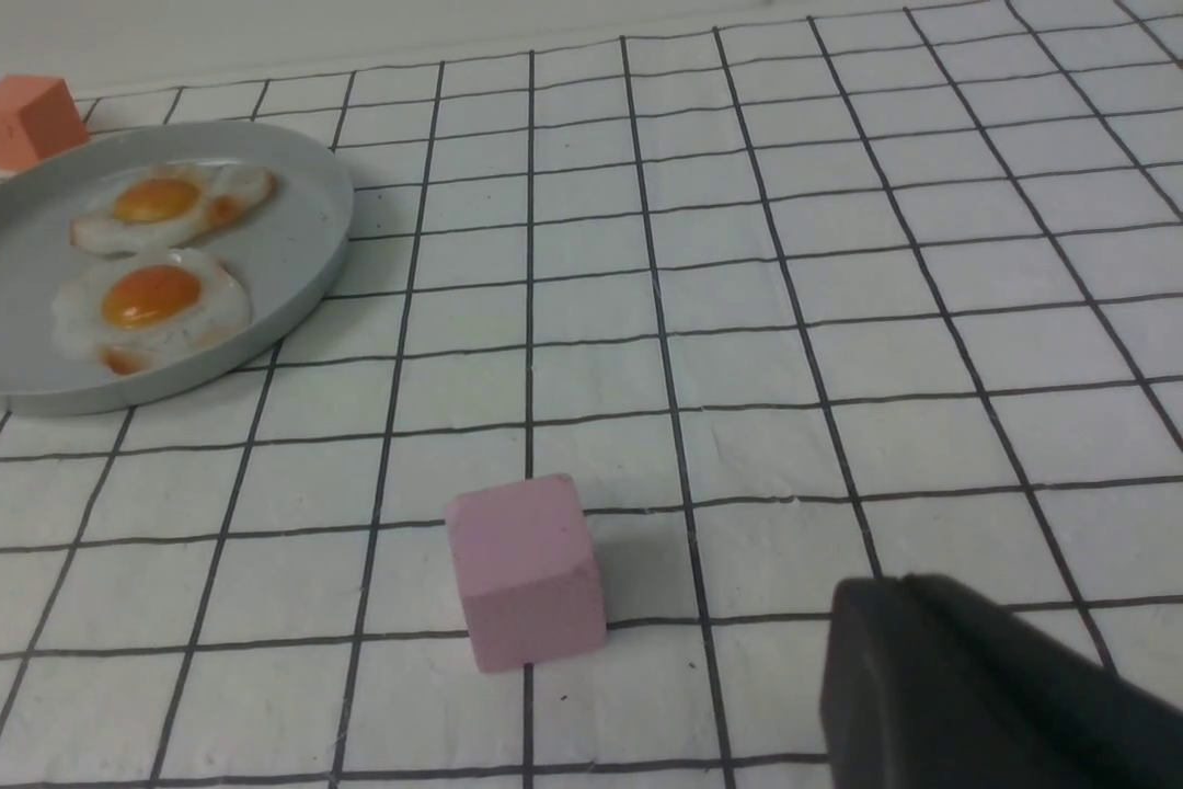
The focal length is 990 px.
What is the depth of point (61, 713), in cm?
27.2
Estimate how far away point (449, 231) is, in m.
0.41
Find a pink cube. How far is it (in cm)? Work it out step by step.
Position in the image: (527, 569)
Edges: (506, 485), (546, 660)
Span in the image = sqrt((546 - 506)^2 + (660 - 485)^2) = 180 px
Actual span ≈ 4.7 cm
Distance from the camera = focal length * actual span / span in the image = 990 * 4.7 / 180 = 25.9 cm
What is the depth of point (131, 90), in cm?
55.2
